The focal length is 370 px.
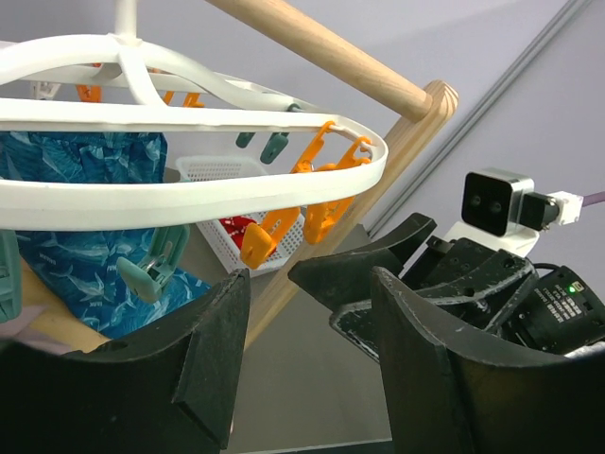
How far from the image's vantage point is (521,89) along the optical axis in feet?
3.36

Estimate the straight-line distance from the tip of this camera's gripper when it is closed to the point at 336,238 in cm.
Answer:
28.0

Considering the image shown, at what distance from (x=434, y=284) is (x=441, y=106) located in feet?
0.56

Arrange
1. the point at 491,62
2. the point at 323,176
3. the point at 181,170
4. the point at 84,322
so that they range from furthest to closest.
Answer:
the point at 491,62 > the point at 181,170 > the point at 84,322 > the point at 323,176

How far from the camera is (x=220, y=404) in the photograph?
104 millimetres

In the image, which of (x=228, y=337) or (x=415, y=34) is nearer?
(x=228, y=337)

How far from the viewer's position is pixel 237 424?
61.8 centimetres

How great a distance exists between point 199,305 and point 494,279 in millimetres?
176

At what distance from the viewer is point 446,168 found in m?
1.16

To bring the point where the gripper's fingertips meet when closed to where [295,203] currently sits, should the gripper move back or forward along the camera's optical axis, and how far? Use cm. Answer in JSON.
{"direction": "forward", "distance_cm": 3.0}

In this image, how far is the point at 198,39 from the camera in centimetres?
79.8

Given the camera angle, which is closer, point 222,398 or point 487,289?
point 222,398

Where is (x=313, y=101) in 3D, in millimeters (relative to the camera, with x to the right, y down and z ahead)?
(16, -330, 968)

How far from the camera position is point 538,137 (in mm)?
956

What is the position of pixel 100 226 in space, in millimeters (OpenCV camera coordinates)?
(-71, 0, 126)

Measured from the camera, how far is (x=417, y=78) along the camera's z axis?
100.4 cm

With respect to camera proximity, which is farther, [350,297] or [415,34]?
[415,34]

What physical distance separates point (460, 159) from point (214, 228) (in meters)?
0.77

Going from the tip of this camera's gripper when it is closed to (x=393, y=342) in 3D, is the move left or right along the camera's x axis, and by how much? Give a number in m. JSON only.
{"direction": "right", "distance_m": 0.024}

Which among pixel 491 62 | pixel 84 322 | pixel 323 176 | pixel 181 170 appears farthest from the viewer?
pixel 491 62

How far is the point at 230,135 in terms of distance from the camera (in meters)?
0.99

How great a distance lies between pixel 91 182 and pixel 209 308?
0.48 metres

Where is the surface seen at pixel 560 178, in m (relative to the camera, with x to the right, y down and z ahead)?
(0.613, -0.119, 0.886)

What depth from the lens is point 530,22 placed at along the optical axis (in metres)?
0.96

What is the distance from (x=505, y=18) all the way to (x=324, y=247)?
35.45 inches

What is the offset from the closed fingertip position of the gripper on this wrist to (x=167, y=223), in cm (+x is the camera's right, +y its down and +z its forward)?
(-5.4, -2.1, -0.9)

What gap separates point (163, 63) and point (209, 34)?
0.57 meters
